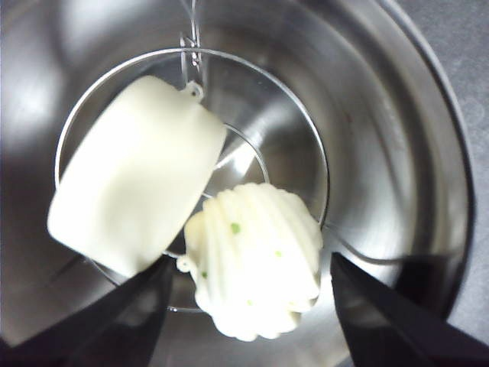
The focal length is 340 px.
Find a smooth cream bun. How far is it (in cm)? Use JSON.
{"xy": [134, 195], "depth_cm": 10.0}
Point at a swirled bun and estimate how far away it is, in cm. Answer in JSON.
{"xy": [257, 260], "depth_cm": 11.4}
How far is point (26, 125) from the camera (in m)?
0.163
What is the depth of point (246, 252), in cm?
11.5
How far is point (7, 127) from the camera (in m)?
0.157
